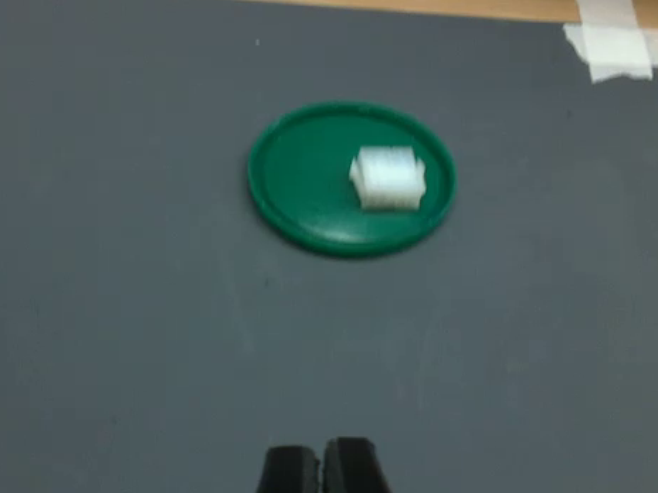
- Give me the depth of the surface at (x=463, y=482).
[A] 28.7cm
[B] 75.2cm
[C] 46.4cm
[D] 17.7cm
- A
- depth check: the surface at (x=223, y=33) beyond the surface at (x=241, y=242)?
[A] Yes
[B] No
- A
- Checking: how far is the surface at (x=463, y=482) from the surface at (x=156, y=271)?
[A] 14.0cm
[B] 28.7cm
- A
- What is the direct line distance between the surface at (x=29, y=36) and the surface at (x=241, y=242)?
[A] 12.1cm
[B] 17.2cm
- B
